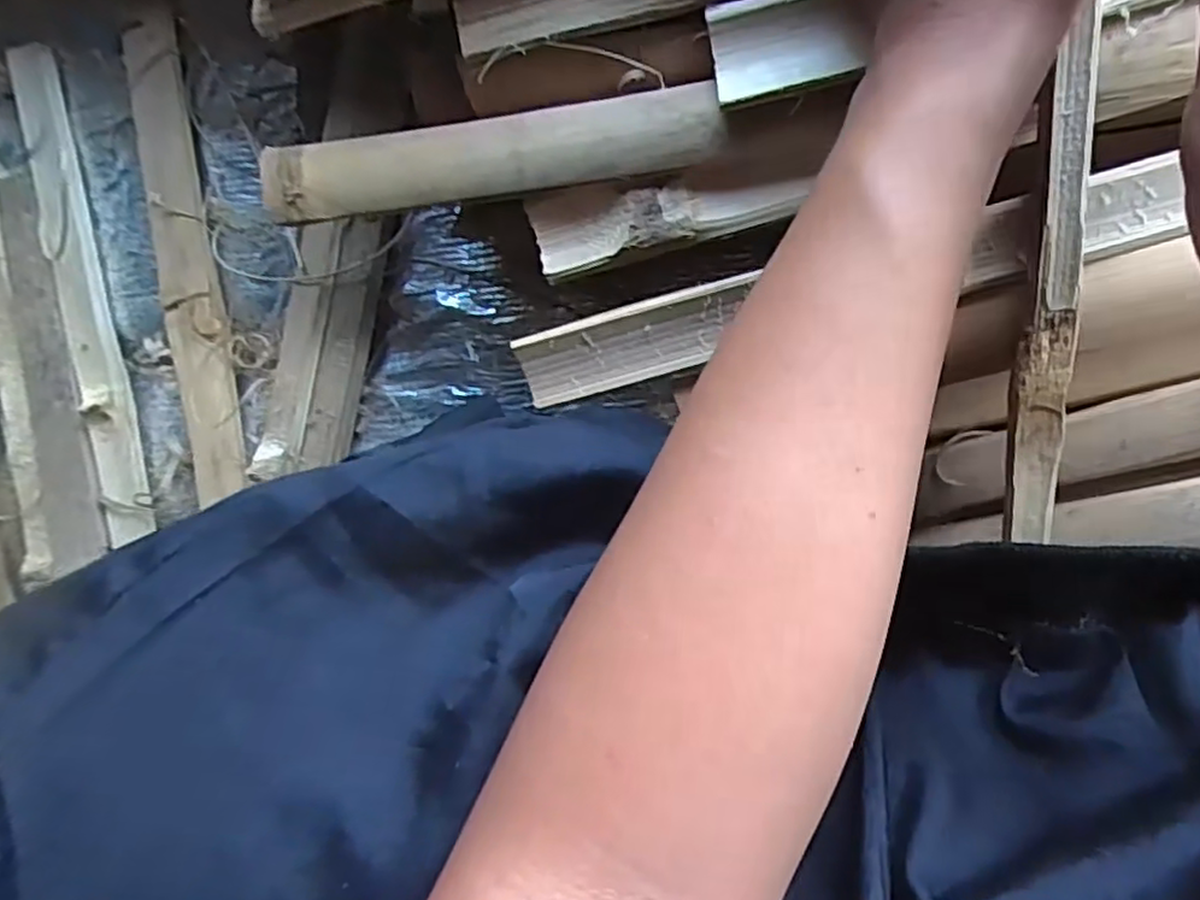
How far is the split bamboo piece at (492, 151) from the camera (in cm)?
29.2
